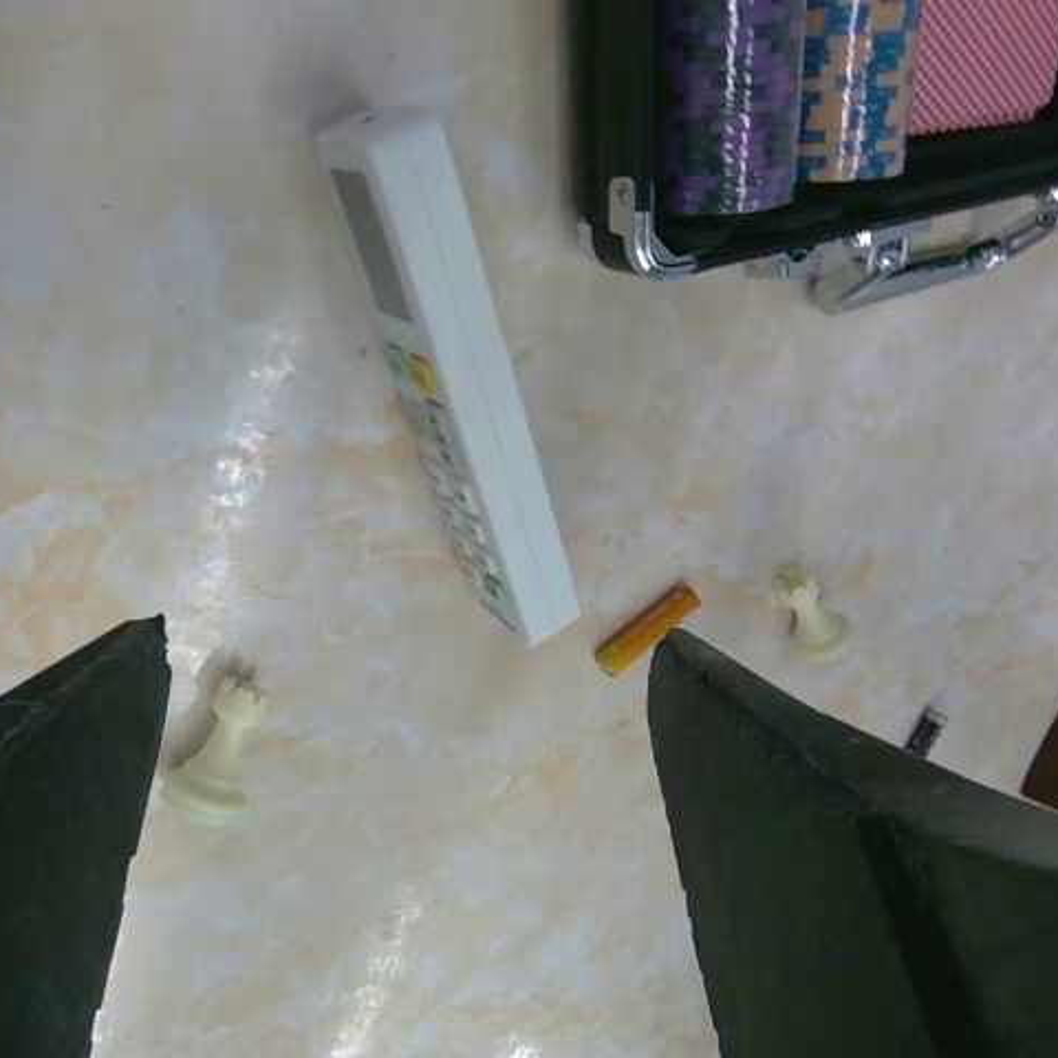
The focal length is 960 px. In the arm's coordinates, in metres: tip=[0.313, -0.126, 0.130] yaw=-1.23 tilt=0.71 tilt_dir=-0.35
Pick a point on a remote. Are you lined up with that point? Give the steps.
Remote: pixel (446, 364)
Where the gripper would land if it went straight down: (180, 472)
Gap right in the picture ≈ 0.056 m
Gap up in the picture ≈ 0.029 m
Picture right, in the arm's axes = (cos(yaw), sin(yaw)) = (cos(-1.23), sin(-1.23)) = (0.334, -0.942)
Picture up, in the arm's axes = (-sin(yaw), cos(yaw)) = (0.942, 0.334)
Move = gap right × picture right + gap up × picture up = 0.056 × (0.334, -0.942) + 0.029 × (0.942, 0.334) = (0.046, -0.043) m
Target = tip + move = (0.313, -0.126) + (0.046, -0.043) = (0.359, -0.169) m
Distance to move = √(0.046² + (-0.043)²) = 0.063 m
Lined up (within 0.02 m)? 0.063 ≥ 0.02, so no
